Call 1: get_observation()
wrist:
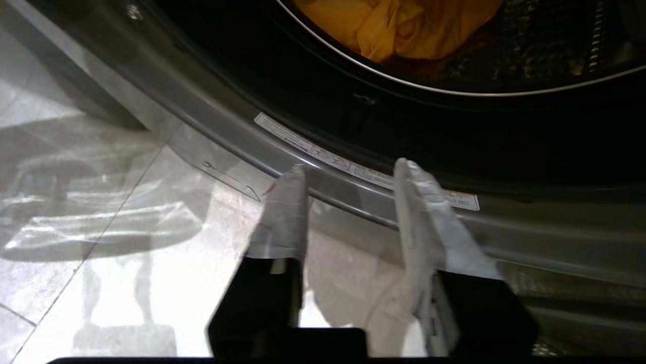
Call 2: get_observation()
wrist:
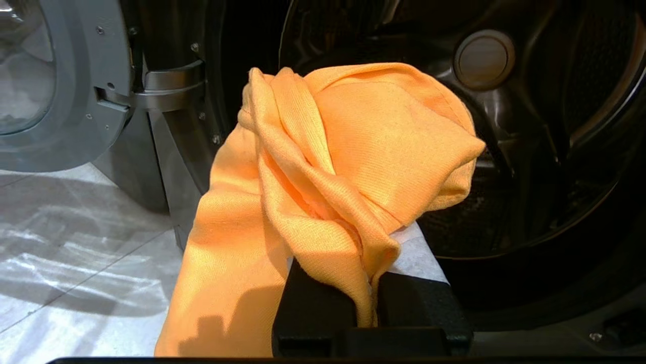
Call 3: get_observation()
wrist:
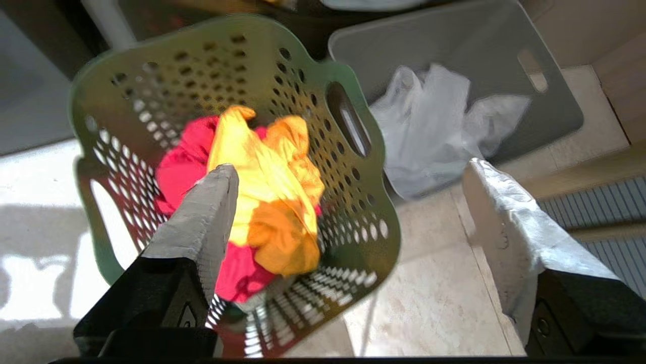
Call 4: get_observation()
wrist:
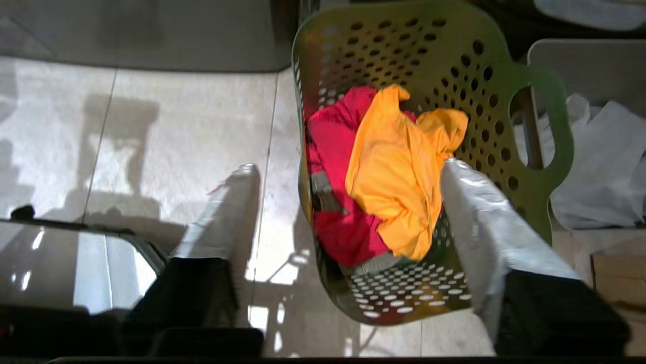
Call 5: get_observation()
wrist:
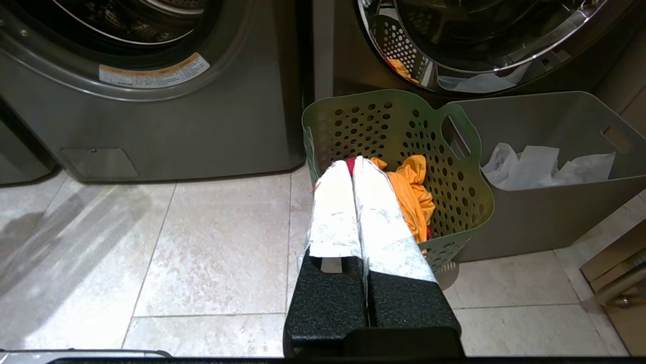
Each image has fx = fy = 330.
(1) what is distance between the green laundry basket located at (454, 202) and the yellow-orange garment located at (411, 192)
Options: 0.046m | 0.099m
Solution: 0.099m
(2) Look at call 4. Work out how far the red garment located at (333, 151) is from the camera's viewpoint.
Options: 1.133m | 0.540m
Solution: 0.540m
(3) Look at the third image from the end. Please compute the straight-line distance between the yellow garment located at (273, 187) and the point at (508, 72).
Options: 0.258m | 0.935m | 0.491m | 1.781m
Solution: 0.491m
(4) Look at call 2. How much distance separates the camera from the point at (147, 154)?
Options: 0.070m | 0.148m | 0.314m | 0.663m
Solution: 0.663m
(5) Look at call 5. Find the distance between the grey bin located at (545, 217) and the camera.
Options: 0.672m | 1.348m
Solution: 0.672m
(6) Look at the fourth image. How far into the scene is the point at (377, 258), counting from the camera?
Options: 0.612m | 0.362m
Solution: 0.612m
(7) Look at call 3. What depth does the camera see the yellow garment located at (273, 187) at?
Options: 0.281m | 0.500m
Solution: 0.500m
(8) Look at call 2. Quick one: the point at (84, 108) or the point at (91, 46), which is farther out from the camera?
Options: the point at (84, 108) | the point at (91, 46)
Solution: the point at (84, 108)
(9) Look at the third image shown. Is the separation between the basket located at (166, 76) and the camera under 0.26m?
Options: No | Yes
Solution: No
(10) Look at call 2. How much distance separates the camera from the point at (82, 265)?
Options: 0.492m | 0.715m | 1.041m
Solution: 0.715m
